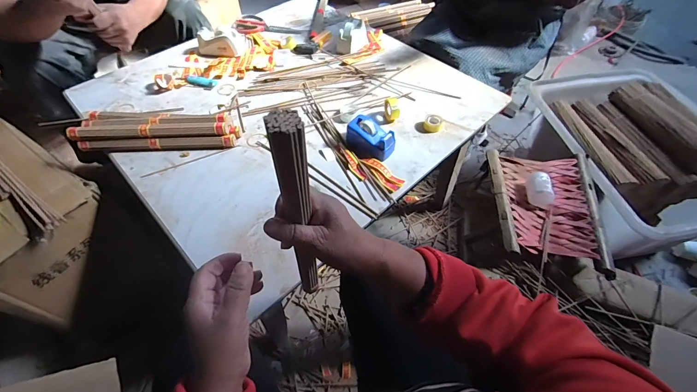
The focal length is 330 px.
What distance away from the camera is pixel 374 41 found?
3.133ft

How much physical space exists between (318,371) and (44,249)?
0.650 meters

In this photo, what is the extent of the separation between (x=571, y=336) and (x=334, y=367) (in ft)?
2.213

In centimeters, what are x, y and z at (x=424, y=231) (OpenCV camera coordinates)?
(24.8, 11.5, 107.8)

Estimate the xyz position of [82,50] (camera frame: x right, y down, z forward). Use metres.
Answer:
(-0.776, -0.424, 0.963)

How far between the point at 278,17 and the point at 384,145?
69.7 cm

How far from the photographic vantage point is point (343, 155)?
681mm

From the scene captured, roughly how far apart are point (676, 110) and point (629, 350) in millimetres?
666

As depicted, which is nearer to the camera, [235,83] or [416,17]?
[235,83]

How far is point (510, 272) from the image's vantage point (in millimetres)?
744

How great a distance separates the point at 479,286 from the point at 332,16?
979 mm

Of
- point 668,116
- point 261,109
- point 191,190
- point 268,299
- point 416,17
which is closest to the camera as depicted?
point 268,299

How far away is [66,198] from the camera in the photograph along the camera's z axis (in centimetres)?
67.9

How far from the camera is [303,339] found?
34.94 inches

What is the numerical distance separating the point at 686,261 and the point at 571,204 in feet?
1.886

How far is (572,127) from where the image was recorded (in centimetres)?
92.4

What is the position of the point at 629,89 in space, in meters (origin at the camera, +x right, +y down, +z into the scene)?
(0.820, -0.310, 0.962)

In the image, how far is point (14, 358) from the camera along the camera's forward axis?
953mm

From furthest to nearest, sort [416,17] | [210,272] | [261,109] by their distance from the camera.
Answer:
[416,17]
[261,109]
[210,272]

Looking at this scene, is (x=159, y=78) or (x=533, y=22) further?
(x=533, y=22)

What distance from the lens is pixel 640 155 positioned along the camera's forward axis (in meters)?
0.876

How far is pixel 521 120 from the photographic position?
4.455ft
